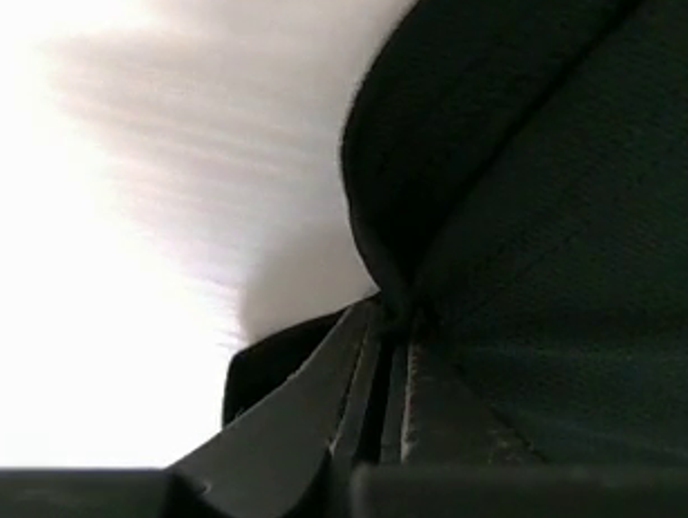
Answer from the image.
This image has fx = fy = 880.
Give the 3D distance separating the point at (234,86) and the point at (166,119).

Roughly 0.011 metres.

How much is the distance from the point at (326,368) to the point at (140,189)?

Roughly 0.040 metres.

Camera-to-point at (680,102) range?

Roughly 0.112 metres.

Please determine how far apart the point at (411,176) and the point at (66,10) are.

Roughly 0.049 metres.

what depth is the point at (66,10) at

Roughly 0.107 metres.

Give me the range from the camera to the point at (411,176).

Roughly 0.124 metres.

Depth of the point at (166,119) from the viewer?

Roughly 0.119 metres.

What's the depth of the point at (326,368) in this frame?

Roughly 0.112 metres.

